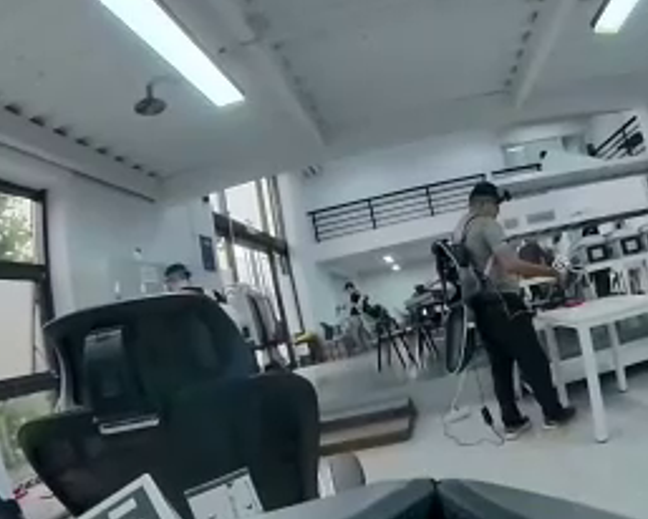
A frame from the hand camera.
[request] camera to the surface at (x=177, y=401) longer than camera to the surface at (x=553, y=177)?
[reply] Nope
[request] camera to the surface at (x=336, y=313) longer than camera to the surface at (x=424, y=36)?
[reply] Yep
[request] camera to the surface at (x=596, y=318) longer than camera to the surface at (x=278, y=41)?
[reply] Nope
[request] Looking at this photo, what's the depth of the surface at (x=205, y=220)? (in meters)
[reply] About 4.87 m
